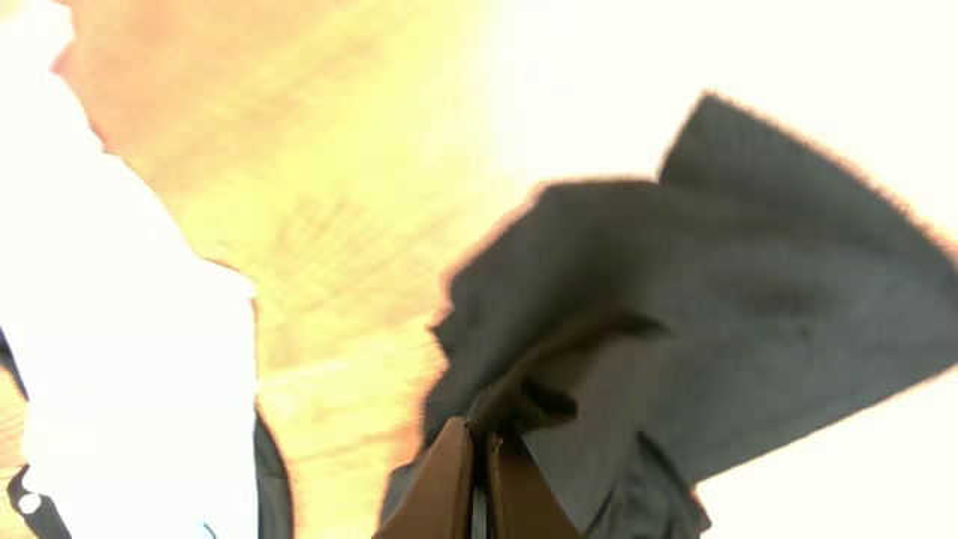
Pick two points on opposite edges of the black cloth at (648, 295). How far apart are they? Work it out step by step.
Physical size ~ 20.5 cm
Edge pixels: (574, 183), (756, 456)
Size in the image = sqrt((756 - 574)**2 + (456 - 183)**2) = 328 px
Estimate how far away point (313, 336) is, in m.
0.396
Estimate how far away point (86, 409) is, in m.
0.463
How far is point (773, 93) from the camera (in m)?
0.278
